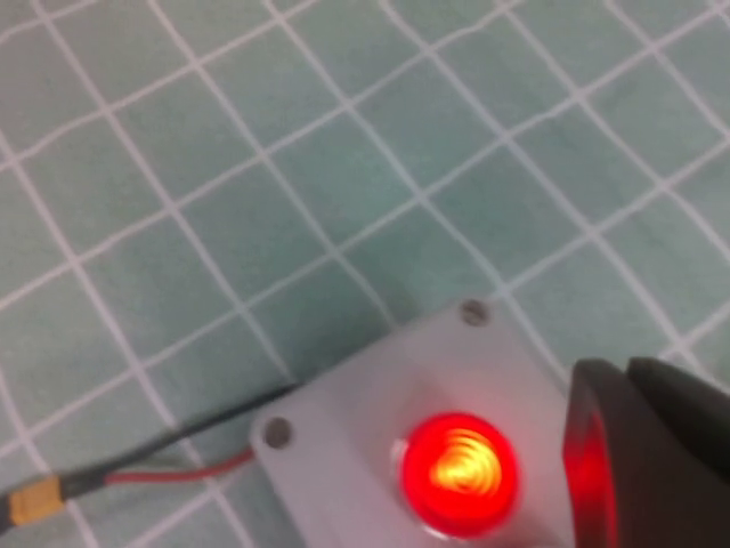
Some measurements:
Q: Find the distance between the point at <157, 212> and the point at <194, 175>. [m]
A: 0.020
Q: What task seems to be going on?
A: Probably pressing a button.
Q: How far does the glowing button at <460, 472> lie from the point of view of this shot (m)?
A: 0.153
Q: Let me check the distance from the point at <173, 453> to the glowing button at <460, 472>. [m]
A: 0.111
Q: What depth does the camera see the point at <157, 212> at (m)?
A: 0.257
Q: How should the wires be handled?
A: Avoid pulling or snagging them, since they could come loose from the box.
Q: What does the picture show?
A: A grey box with a glowing red button and wires at one side sits on a green tiled surface, with a dark gripper at the right edge.
